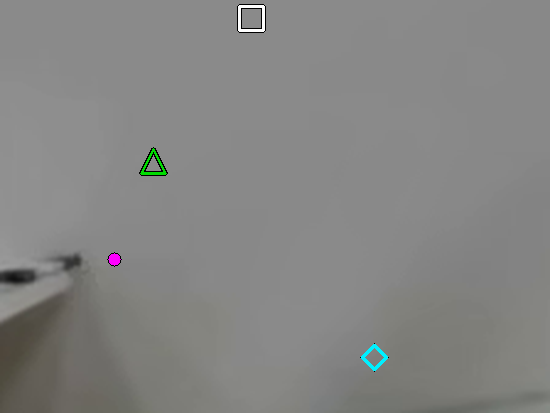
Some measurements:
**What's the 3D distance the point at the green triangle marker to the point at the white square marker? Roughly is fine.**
roughly 16 cm

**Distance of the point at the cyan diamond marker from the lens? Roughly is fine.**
roughly 78 cm

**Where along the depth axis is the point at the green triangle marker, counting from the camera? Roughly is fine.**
roughly 79 cm

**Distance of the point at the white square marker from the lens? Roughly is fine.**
roughly 76 cm

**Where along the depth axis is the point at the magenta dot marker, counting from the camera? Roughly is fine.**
roughly 81 cm

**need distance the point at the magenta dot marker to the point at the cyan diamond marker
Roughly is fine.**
roughly 28 cm

